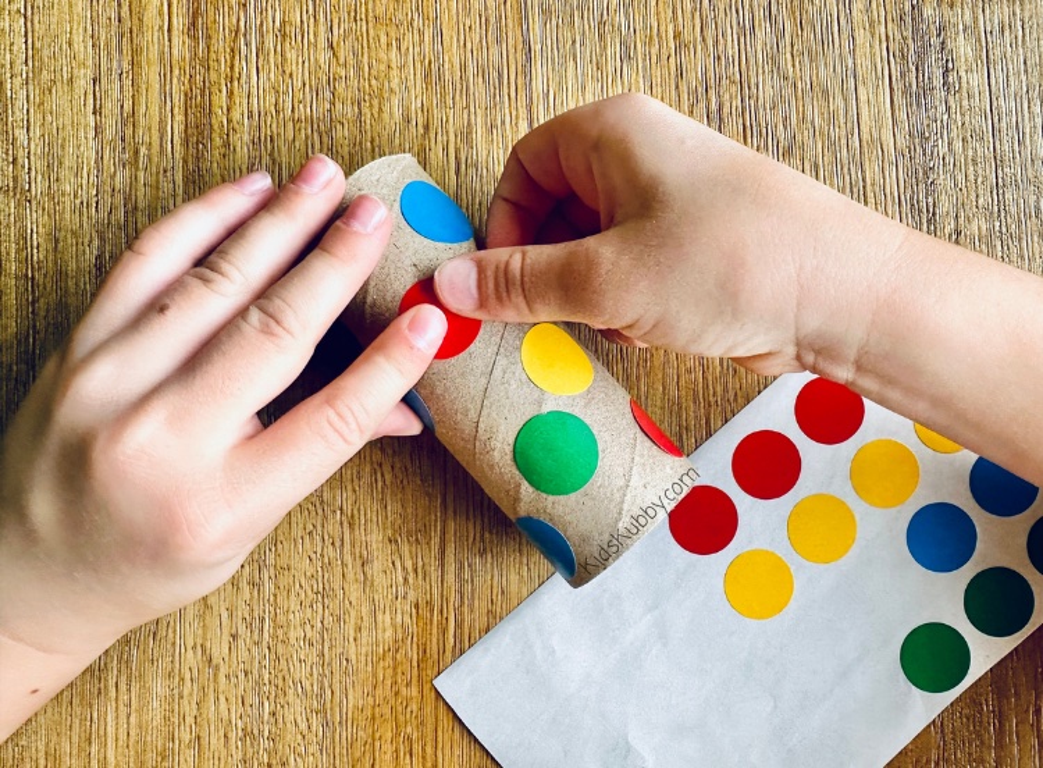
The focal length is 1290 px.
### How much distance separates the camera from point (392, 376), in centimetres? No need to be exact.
29 cm.

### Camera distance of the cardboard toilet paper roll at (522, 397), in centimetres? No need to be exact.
That's 29 cm.

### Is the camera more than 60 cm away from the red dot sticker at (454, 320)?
No

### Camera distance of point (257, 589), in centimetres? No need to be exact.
I'd say 32 cm.

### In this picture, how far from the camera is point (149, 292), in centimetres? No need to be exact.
Close to 30 cm.

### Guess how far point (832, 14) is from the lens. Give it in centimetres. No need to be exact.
Close to 34 cm.

